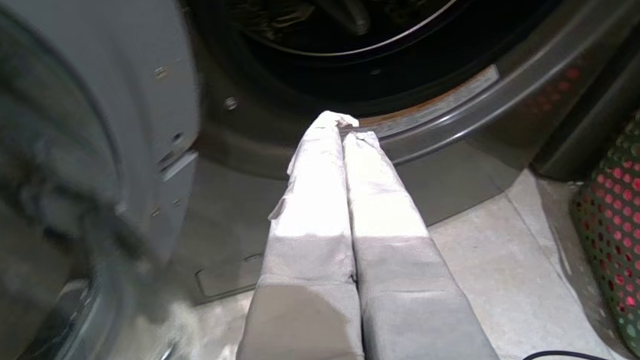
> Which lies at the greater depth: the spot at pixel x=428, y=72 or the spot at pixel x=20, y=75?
spot at pixel x=428, y=72
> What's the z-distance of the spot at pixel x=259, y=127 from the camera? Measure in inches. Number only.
20.5
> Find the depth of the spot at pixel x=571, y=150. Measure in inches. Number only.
34.8
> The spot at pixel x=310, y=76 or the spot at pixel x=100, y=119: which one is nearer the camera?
spot at pixel x=100, y=119
